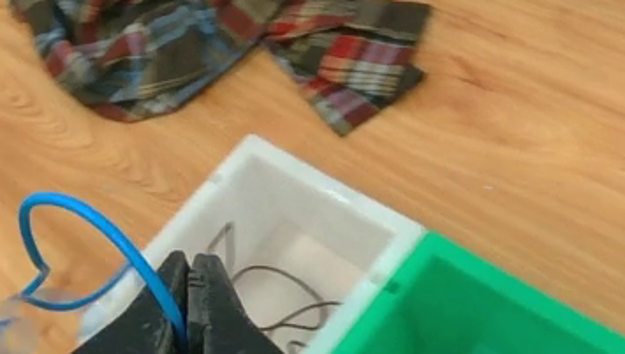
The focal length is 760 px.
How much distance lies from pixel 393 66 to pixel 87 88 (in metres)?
0.236

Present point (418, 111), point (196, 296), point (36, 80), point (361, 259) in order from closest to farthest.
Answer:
point (196, 296) → point (361, 259) → point (418, 111) → point (36, 80)

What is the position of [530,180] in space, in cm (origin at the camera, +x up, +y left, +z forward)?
(-0.2, -12.9, 47.1)

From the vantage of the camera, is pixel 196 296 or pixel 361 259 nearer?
pixel 196 296

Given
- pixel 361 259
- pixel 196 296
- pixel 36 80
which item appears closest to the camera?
pixel 196 296

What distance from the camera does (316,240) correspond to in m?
0.474

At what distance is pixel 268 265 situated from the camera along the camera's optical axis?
0.473m

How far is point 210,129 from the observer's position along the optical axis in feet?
1.811

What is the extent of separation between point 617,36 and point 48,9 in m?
0.440

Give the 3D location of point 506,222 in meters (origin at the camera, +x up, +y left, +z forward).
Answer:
(-0.027, -0.111, 0.459)

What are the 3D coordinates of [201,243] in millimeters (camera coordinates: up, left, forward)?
(-38, 64, 428)

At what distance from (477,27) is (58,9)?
34.3 centimetres

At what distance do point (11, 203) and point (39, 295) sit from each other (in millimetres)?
91

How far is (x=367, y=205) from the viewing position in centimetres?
39.3

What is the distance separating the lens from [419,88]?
20.83 inches

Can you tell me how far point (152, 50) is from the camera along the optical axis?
57.3 centimetres

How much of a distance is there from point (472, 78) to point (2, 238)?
35.5cm

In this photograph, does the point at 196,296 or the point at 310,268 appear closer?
the point at 196,296

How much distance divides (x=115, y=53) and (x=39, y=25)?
10.1cm

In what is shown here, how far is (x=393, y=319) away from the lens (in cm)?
36.6

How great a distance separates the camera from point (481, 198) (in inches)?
18.55

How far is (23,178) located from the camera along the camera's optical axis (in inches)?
22.38

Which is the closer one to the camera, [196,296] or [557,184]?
[196,296]
